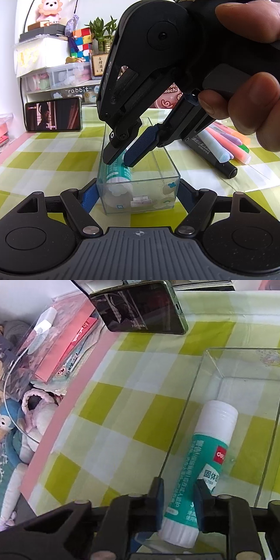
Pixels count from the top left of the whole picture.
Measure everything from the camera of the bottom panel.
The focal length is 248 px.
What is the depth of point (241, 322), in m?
0.252
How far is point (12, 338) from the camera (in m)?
0.563
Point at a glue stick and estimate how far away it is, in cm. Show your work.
Location: (203, 459)
Opposite edges: (173, 544), (225, 402)
Span in the image = sqrt((225 - 173)**2 + (544 - 402)**2) = 151 px
Physical span ~ 11.0 cm
Depth = focal length * physical span / span in the image = 248 * 11.0 / 151 = 18.1 cm
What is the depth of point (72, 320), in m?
0.530
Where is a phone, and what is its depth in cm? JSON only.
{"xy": [140, 309], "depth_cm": 29.1}
